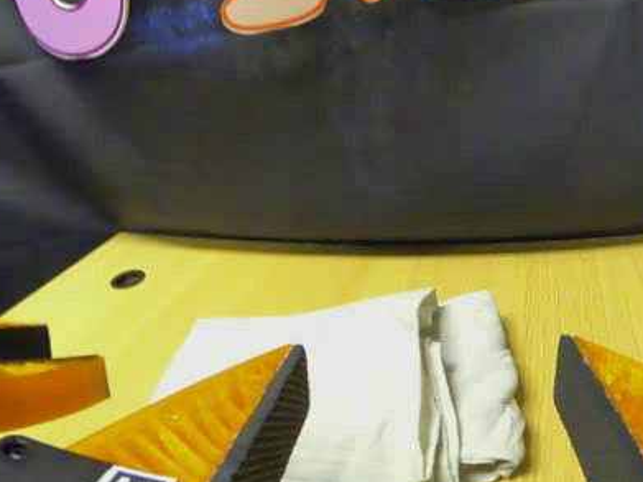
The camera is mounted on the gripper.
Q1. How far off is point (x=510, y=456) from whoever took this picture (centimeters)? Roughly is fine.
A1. 35 centimeters

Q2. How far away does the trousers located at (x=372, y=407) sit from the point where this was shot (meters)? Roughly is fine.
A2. 0.40 meters

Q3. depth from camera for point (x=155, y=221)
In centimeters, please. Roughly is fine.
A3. 79 centimeters

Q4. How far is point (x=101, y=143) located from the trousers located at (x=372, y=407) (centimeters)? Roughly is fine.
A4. 56 centimeters

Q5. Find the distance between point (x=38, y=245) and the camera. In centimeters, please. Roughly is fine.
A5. 87 centimeters

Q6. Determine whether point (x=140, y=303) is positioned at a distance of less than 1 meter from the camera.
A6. yep

